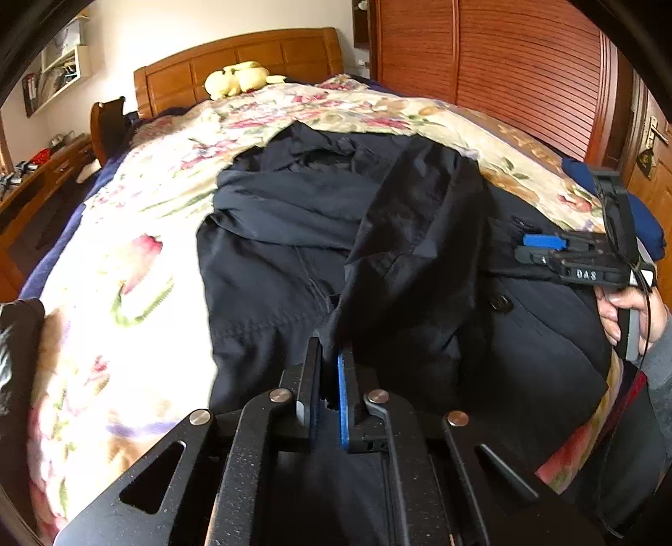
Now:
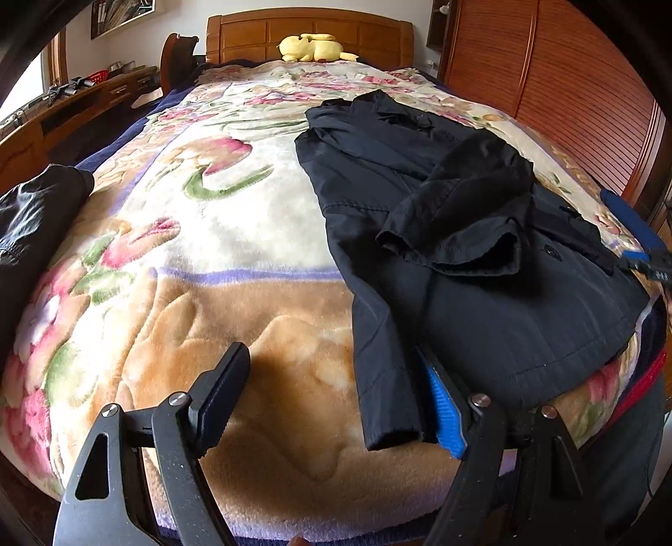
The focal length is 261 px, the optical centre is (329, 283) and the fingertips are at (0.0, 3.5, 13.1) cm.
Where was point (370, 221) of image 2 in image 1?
[251, 357]
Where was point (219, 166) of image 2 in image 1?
[134, 281]
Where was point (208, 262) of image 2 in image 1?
[133, 414]
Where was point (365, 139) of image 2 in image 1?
[260, 214]
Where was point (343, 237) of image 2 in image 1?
[218, 397]
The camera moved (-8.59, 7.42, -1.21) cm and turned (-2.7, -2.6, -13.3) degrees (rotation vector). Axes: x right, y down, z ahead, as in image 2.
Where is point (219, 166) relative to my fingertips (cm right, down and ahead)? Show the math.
Same point in image 1: (134, 281)
Lens distortion: too large to triangulate
Depth by eye ~ 27.5 cm
Right of the camera ~ -13.4 cm
Down from the camera ~ -14.2 cm
Offset = (right, down, depth) - fingertips = (-13.4, -14.2, 27.5) - (0.0, 3.5, 13.1) = (-13.4, -17.7, 14.4) cm
Is that point where the fingertips would close? no
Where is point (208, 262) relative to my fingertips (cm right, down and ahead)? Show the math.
Same point in image 1: (133, 414)
Lens distortion: too large to triangulate
Depth by eye ~ 16.8 cm
Right of the camera ~ -8.5 cm
Down from the camera ~ -1.4 cm
Offset = (right, down, depth) - fingertips = (-8.5, -1.4, 16.8) - (0.0, 3.5, 13.1) = (-8.5, -4.9, 3.7) cm
Is that point where the fingertips would close? no
